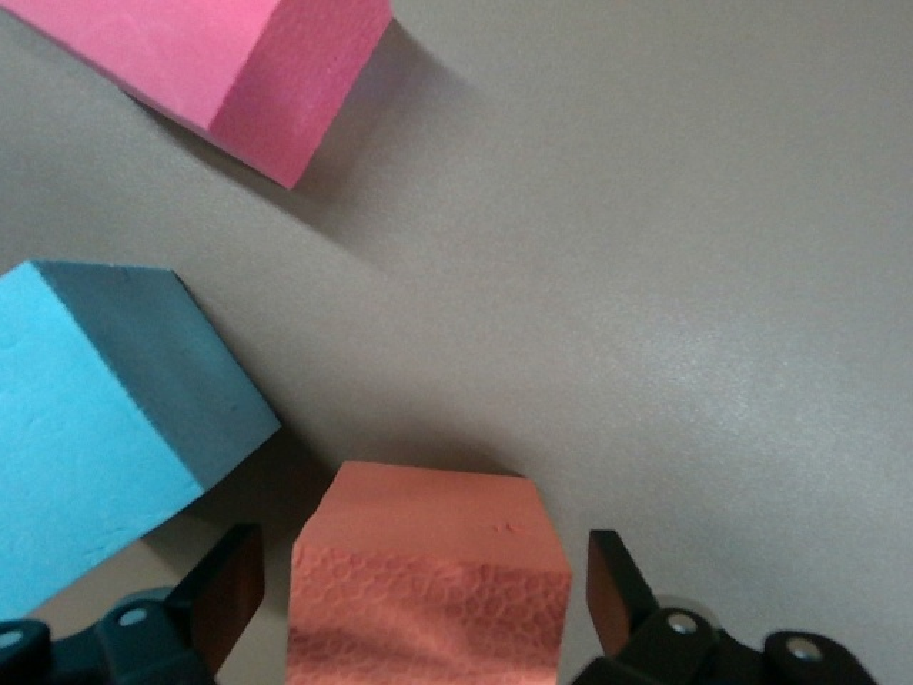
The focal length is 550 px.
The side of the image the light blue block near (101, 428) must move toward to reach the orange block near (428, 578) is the right.
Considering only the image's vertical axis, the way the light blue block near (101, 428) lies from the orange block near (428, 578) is up.
